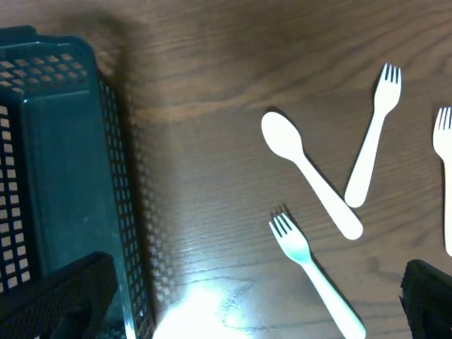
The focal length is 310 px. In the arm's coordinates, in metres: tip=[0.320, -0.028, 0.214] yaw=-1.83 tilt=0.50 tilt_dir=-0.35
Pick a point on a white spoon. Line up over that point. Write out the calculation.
White spoon: pixel (281, 133)
Going straight down, the gripper lands at: (245, 216)
Offset right in the image ≈ 0.035 m
Offset up in the image ≈ 0.087 m
Image right, in the arm's axes = (cos(yaw), sin(yaw)) = (cos(-1.83), sin(-1.83)) = (-0.256, -0.967)
Image up, in the arm's axes = (-sin(yaw), cos(yaw)) = (0.967, -0.256)
Move = offset right × image right + offset up × image up = 0.035 × (-0.256, -0.967) + 0.087 × (0.967, -0.256) = (0.075, -0.056) m
New position = tip + move = (0.320, -0.028) + (0.075, -0.056) = (0.395, -0.084) m
Length of the move = √(0.075² + (-0.056)²) = 0.094 m
Lined up already (within 0.02 m)? 0.094 ≥ 0.02, so no
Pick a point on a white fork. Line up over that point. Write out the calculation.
White fork: pixel (387, 94)
Going straight down, the gripper lands at: (245, 216)
Offset right in the image ≈ 0.149 m
Offset up in the image ≈ 0.130 m
Image right, in the arm's axes = (cos(yaw), sin(yaw)) = (cos(-1.83), sin(-1.83)) = (-0.256, -0.967)
Image up, in the arm's axes = (-sin(yaw), cos(yaw)) = (0.967, -0.256)
Move = offset right × image right + offset up × image up = 0.149 × (-0.256, -0.967) + 0.130 × (0.967, -0.256) = (0.088, -0.177) m
New position = tip + move = (0.320, -0.028) + (0.088, -0.177) = (0.408, -0.205) m
Length of the move = √(0.088² + (-0.177)²) = 0.198 m
Lined up already (within 0.02 m)? 0.198 ≥ 0.02, so no
